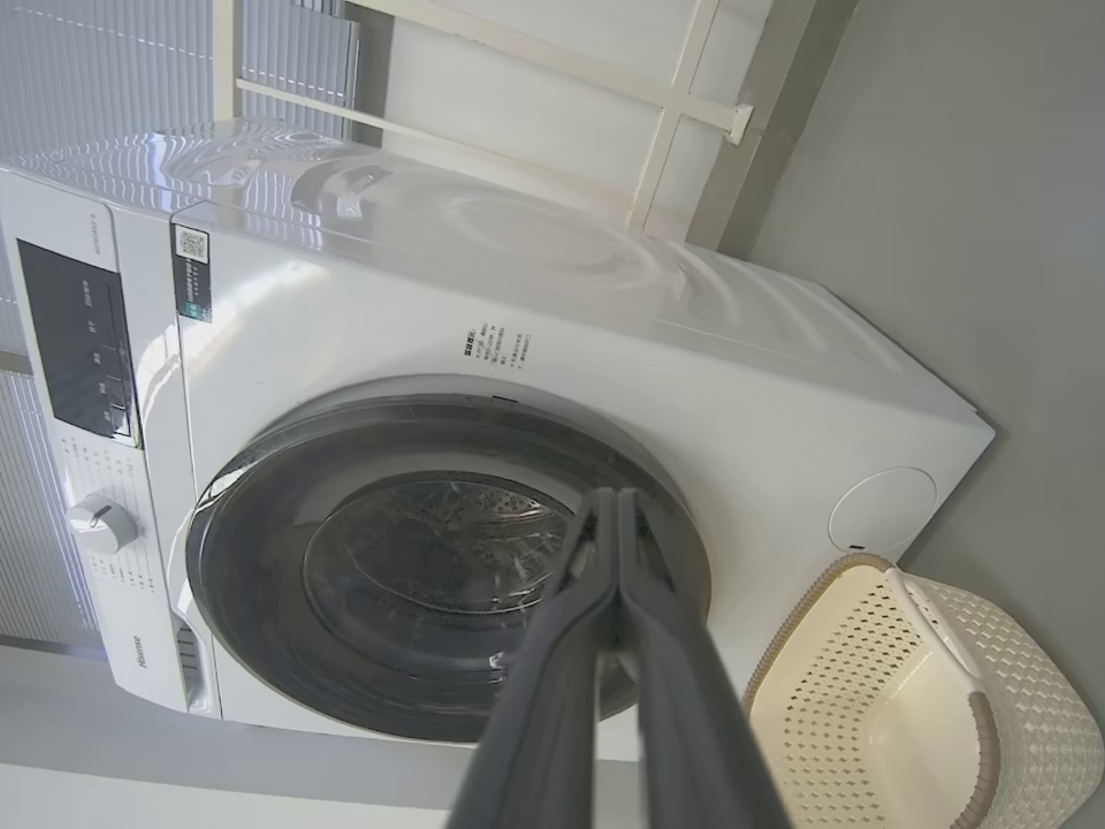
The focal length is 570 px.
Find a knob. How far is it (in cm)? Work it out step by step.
Pixel: (103, 522)
Opposite edges: (84, 497), (118, 549)
Apparent span = √((118 - 84)² + (549 - 497)²) = 62 px
True span ≈ 5.3 cm
Distance = focal length · true span / apparent span = 570 · 5.3 / 62 = 48.7 cm
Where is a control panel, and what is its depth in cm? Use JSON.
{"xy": [81, 347], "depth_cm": 40.3}
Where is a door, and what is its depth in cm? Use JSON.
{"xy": [253, 599], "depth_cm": 48.6}
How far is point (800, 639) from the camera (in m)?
0.542
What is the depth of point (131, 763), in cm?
150.8
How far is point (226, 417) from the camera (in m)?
0.432
